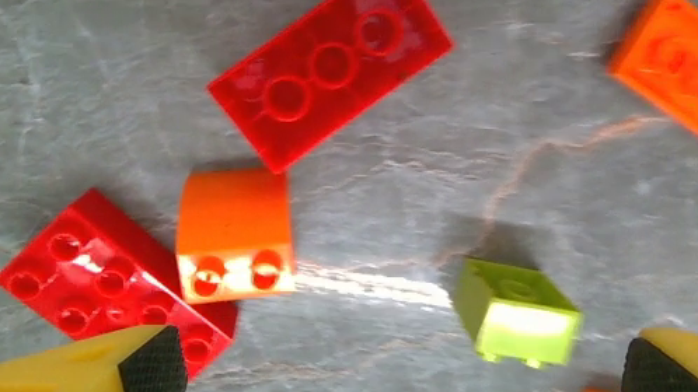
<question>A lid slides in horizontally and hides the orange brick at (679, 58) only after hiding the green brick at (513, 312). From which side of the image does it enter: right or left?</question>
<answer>left</answer>
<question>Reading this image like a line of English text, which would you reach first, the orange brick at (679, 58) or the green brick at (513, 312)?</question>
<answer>the green brick</answer>
